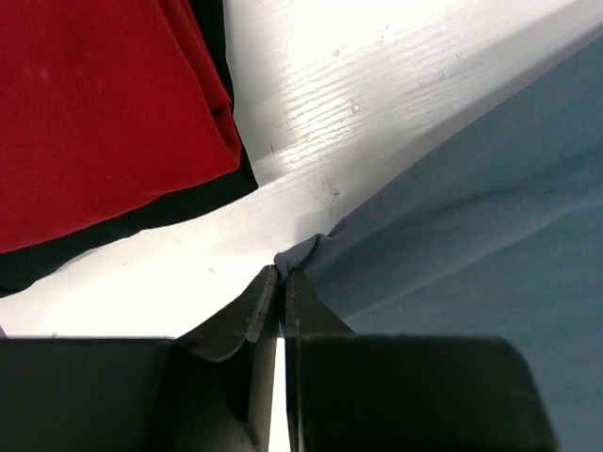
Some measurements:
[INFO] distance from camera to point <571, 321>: 19.8 cm
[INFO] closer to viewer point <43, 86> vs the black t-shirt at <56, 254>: Point <43, 86>
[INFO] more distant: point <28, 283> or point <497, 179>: Point <28, 283>
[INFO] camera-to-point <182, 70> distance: 13.2 cm
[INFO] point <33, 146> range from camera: 13.9 cm
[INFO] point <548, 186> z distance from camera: 17.5 cm
